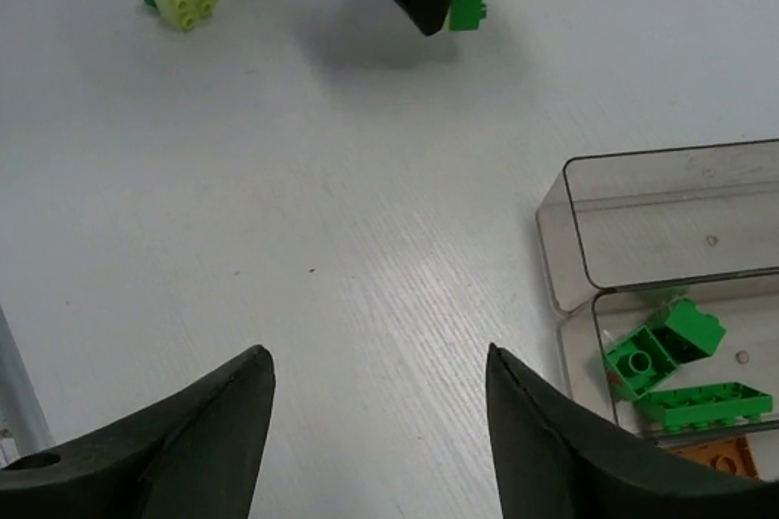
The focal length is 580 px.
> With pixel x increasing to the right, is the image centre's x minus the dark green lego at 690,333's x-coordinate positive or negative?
Negative.
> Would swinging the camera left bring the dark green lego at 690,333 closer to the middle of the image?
No.
